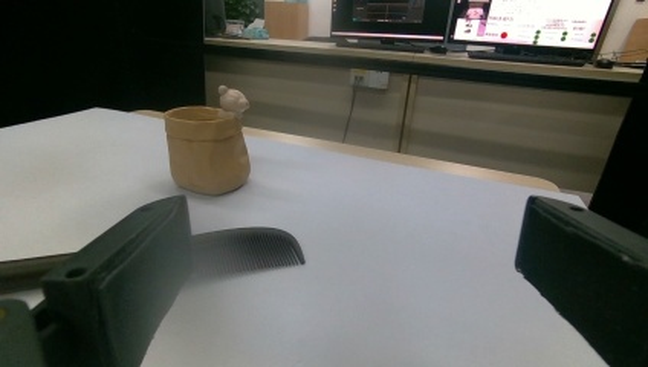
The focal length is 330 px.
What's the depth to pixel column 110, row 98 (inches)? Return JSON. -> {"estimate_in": 44.6}
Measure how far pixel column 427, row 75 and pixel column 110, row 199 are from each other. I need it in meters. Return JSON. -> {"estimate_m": 1.328}
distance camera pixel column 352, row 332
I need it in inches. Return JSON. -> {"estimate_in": 7.8}
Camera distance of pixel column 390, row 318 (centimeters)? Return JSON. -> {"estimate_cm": 20.9}
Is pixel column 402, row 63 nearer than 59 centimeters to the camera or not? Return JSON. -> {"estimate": false}
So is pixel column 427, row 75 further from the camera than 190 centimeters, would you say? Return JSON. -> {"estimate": false}
